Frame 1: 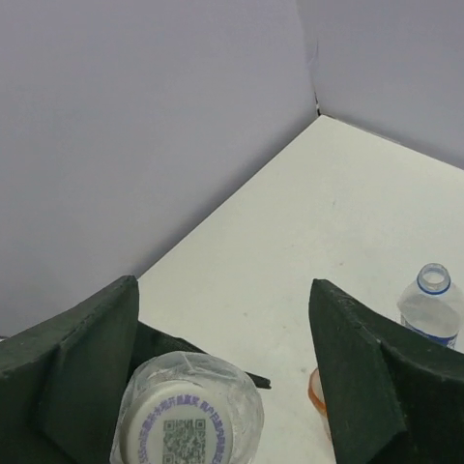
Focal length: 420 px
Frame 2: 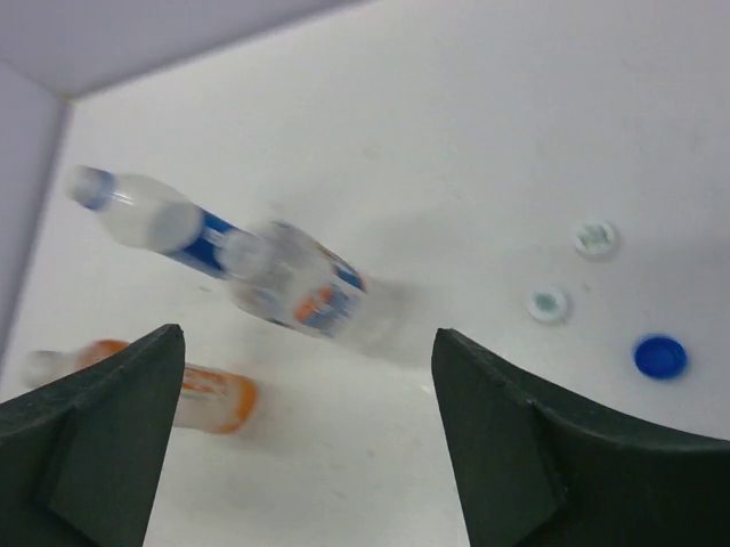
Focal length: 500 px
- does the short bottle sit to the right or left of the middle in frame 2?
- Left
